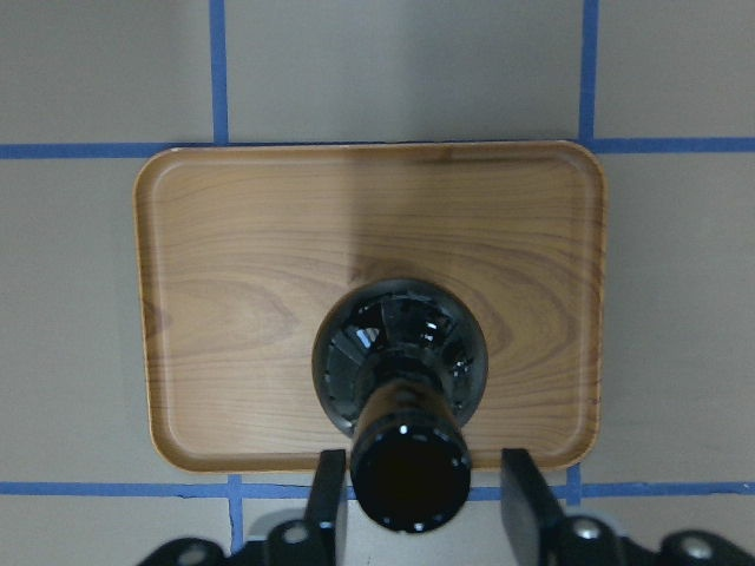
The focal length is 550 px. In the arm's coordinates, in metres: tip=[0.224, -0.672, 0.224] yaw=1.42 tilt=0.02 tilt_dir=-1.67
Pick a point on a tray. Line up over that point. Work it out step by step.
Tray: at (255, 236)
Where the gripper would land: (405, 333)
Gap right in the picture ≈ -0.102 m
Gap up in the picture ≈ 0.067 m
Picture right, in the arm's axes = (cos(yaw), sin(yaw)) = (cos(1.42), sin(1.42)) = (0.150, 0.989)
Picture up, in the arm's axes = (-sin(yaw), cos(yaw)) = (-0.989, 0.150)
Move = gap right × picture right + gap up × picture up = -0.102 × (0.150, 0.989) + 0.067 × (-0.989, 0.150) = (-0.082, -0.091) m
Target = tip + move = (0.224, -0.672) + (-0.082, -0.091) = (0.142, -0.763) m
Distance to move = √((-0.082)² + (-0.091)²) = 0.122 m
Lined up before the move (within 0.02 m)? 0.122 ≥ 0.02, so no
